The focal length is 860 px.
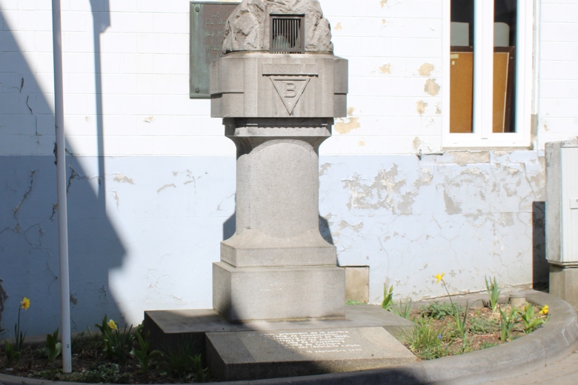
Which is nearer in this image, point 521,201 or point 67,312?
point 67,312

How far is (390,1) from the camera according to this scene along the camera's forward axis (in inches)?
330

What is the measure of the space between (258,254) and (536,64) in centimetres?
405

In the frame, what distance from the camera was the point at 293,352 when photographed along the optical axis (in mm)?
5604

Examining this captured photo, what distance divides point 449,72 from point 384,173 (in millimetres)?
1307

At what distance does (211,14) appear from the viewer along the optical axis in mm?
8112

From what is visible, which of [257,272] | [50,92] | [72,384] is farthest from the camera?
[50,92]

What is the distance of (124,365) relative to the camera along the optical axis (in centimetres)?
603

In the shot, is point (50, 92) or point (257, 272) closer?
point (257, 272)

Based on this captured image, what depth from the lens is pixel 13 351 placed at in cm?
602

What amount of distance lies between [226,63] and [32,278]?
3197 millimetres

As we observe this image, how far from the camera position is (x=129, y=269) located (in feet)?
27.1

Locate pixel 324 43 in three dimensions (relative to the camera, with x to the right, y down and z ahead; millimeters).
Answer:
(263, -1114, 6373)

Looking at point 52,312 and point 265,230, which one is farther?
point 52,312

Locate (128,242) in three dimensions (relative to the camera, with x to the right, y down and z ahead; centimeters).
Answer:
(-154, 48, 823)

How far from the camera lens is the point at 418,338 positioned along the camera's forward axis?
6.10 meters

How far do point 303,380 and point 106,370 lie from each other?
142 cm

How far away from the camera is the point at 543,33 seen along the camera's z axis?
8.71 m

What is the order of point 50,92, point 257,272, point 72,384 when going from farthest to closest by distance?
point 50,92, point 257,272, point 72,384

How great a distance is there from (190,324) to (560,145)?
151 inches

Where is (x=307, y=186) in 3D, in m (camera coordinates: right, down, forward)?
(0.14, -0.04, 6.53)

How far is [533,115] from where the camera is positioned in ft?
28.8

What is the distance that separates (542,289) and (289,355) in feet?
13.3
